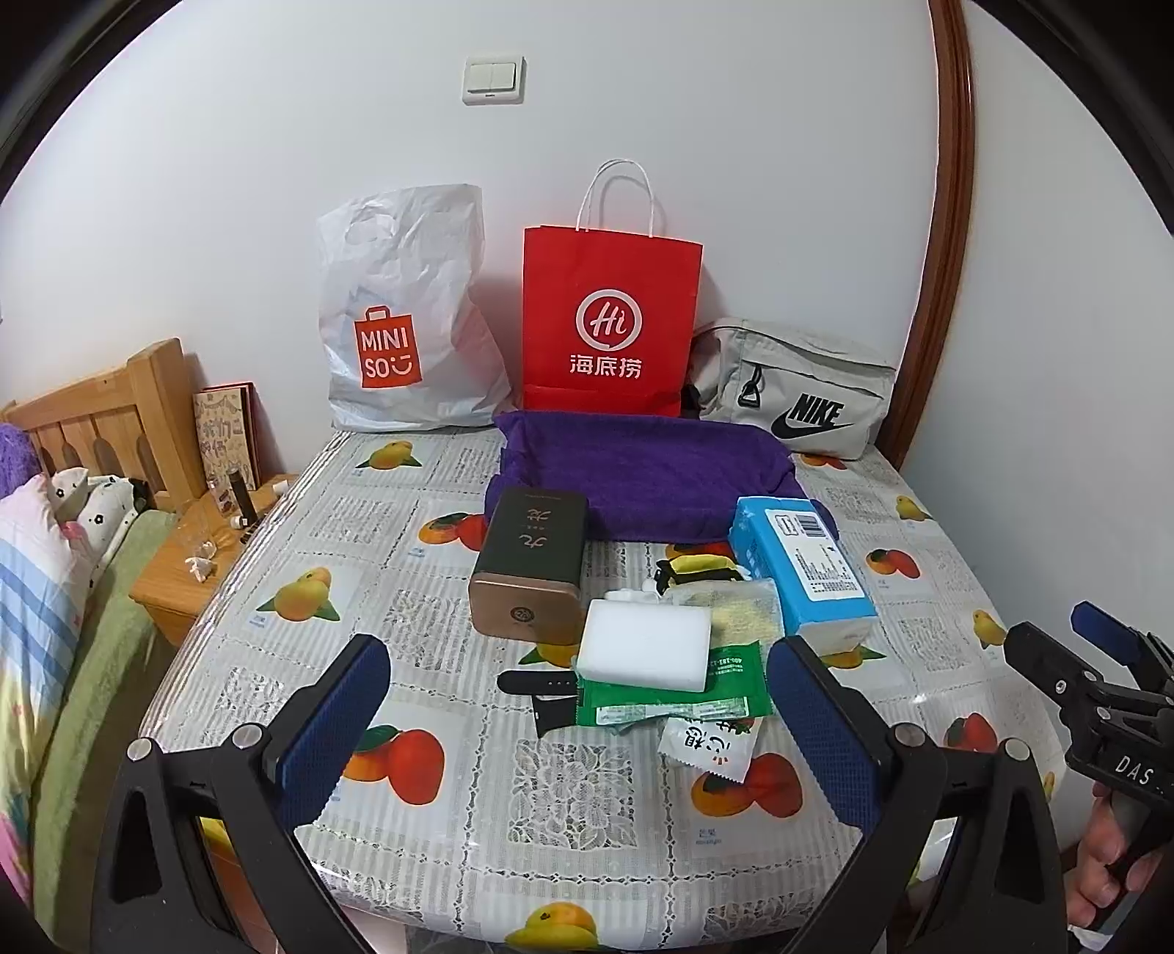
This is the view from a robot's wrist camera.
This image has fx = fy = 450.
1. Measured horizontally, which side edge of the photo is a shorter distance from the grey Nike pouch: right or left?
right
2. Scanning the image column by column from right to left, which do you reach first, the grey Nike pouch or the white sponge block at <633, 643>?
the grey Nike pouch
3. Starting a slow upward pan at the bottom of the picture, which would a viewer see before the other: the grey Nike pouch or the blue tissue pack?
the blue tissue pack
4. With y pointing up, when moving the mouse from the grey Nike pouch to the blue tissue pack, is the vertical offset negative or positive?
negative
